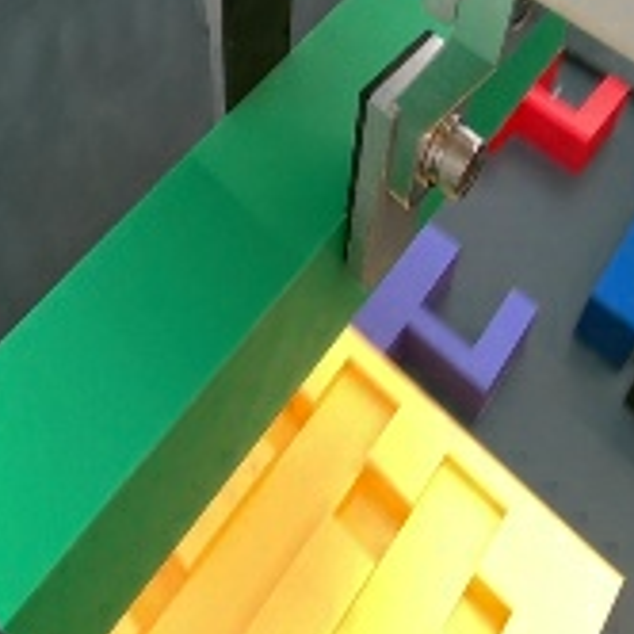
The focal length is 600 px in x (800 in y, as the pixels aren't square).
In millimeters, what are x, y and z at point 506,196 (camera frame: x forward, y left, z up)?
(512, -157, 76)

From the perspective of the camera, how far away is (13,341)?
0.370ft

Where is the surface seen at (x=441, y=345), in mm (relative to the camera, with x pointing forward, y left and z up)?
(410, -83, -14)

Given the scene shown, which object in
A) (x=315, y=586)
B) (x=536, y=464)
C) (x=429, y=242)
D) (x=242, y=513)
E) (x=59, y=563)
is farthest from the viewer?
(x=429, y=242)

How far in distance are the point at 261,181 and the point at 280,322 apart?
25mm

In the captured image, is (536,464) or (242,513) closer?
(242,513)

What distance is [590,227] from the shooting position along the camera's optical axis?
496mm

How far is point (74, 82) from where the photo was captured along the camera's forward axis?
0.402 metres

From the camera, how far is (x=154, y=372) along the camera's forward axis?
0.112m

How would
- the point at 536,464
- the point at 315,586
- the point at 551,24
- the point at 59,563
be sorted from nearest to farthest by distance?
1. the point at 59,563
2. the point at 551,24
3. the point at 315,586
4. the point at 536,464

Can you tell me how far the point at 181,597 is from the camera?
12.65 inches

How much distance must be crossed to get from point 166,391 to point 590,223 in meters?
0.465

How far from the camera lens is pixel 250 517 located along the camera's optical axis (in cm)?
34.1

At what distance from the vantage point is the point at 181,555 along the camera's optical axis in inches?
12.61

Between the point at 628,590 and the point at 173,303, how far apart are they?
35.2 centimetres

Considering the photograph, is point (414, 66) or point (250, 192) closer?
point (414, 66)

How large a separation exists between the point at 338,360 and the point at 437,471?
7.7cm

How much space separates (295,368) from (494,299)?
1.150ft

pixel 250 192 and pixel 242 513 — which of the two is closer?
pixel 250 192

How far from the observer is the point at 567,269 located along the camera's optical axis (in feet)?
1.565

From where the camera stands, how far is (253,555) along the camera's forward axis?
1.089 feet

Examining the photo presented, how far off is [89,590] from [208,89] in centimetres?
39.1

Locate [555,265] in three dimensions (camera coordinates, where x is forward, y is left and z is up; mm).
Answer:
(479, -185, 30)
